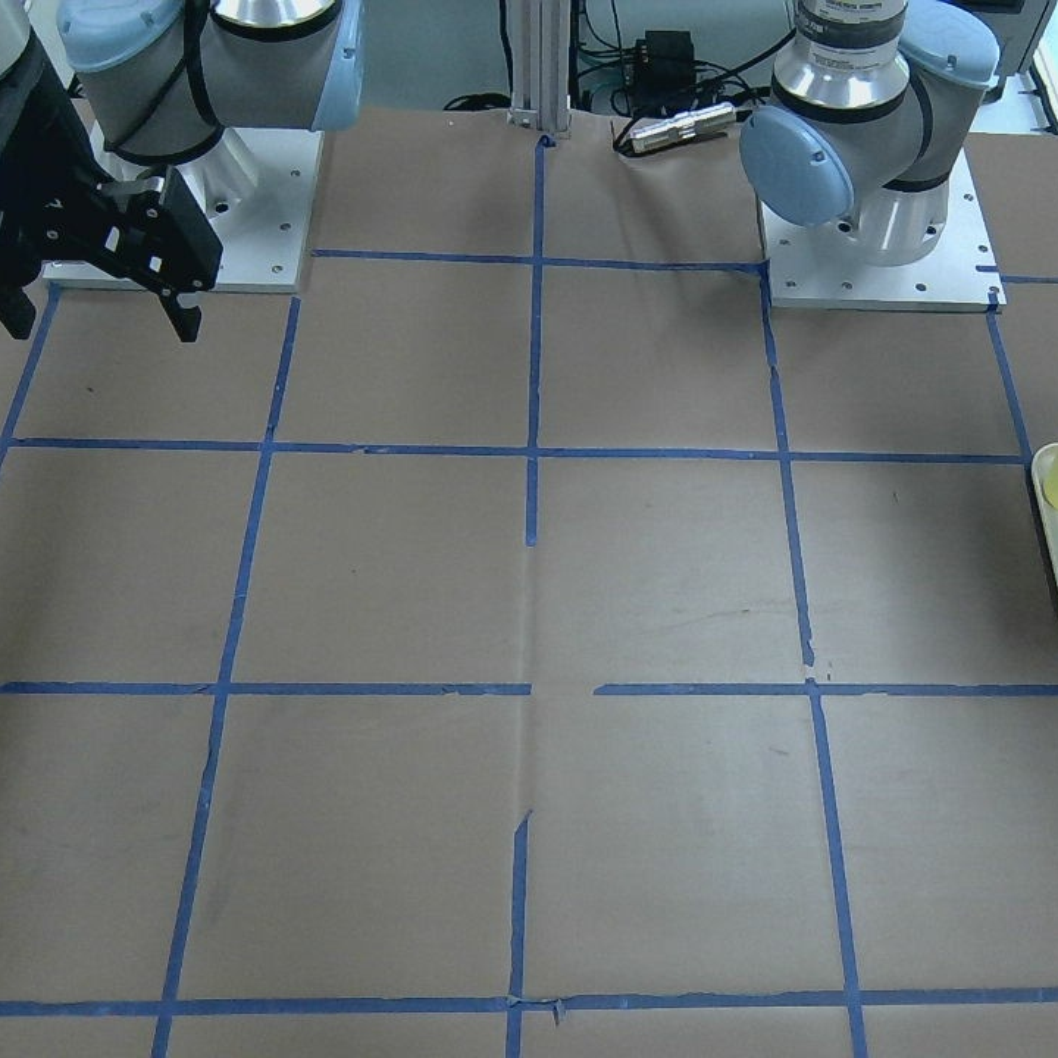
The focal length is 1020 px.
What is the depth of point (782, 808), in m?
0.809
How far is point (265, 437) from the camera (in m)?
0.969
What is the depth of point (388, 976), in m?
0.740
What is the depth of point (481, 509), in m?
0.941
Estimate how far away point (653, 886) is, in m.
0.778
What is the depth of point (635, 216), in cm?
112.7
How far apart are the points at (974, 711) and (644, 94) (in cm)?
176.1
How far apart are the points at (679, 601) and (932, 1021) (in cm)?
37.7
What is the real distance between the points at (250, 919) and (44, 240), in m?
0.500
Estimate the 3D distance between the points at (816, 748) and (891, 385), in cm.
39.8
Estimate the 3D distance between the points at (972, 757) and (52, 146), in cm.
75.7
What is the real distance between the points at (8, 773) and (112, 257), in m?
0.495
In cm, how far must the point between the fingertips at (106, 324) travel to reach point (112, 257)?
8.1
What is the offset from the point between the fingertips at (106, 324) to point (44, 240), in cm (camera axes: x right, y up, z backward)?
1.2, 2.2, 8.4
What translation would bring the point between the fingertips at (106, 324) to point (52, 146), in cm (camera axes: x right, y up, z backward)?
3.8, 5.1, 12.5
